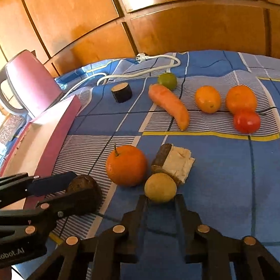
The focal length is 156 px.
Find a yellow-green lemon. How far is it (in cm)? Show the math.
Pixel: (160, 187)
Edges: (147, 179), (174, 197)
Size in pixels = sqrt((174 - 147)^2 + (197 - 179)^2) = 32 px
Actual size ≈ 2.4 cm
Distance from the camera = focal length * actual size / size in pixels = 156 * 2.4 / 32 = 11.7 cm
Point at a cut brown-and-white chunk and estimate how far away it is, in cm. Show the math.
Pixel: (174, 162)
Edges: (155, 155), (189, 170)
Size in pixels = sqrt((189 - 155)^2 + (170 - 155)^2) = 37 px
Actual size ≈ 2.9 cm
Distance from the camera = focal length * actual size / size in pixels = 156 * 2.9 / 37 = 12.2 cm
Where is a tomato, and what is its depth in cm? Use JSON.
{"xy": [247, 122], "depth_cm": 13.9}
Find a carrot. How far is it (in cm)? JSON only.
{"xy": [169, 105], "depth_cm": 18.9}
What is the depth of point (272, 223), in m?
0.086
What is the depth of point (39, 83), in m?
0.321
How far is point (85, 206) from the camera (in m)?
0.118
